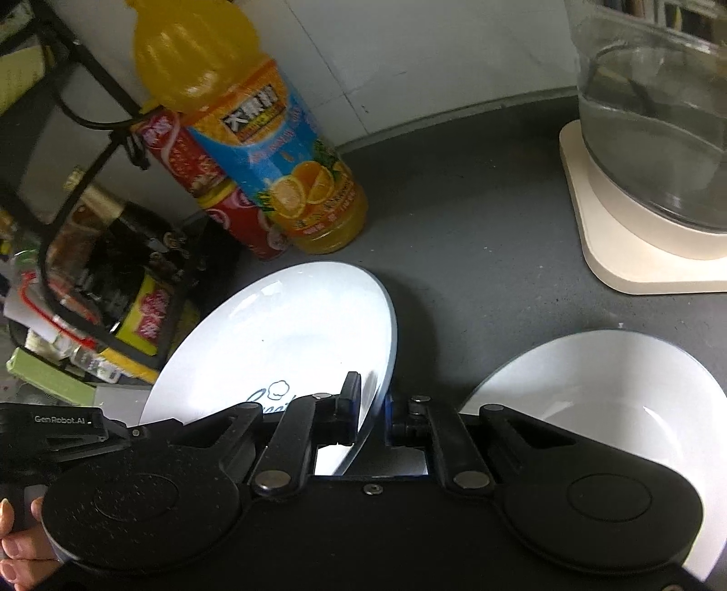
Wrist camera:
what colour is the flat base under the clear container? cream or beige
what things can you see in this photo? there's a white plate in a black gripper, a white bowl, a bottle of orange drink, red cans, a clear container on a pale base, and a black rack of bottles on a dark grey counter.
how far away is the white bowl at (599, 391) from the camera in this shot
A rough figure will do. About 14 cm
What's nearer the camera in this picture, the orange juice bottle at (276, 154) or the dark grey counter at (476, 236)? The orange juice bottle
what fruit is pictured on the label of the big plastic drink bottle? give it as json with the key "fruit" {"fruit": "orange"}
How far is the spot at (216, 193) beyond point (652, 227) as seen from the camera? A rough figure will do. About 12 cm
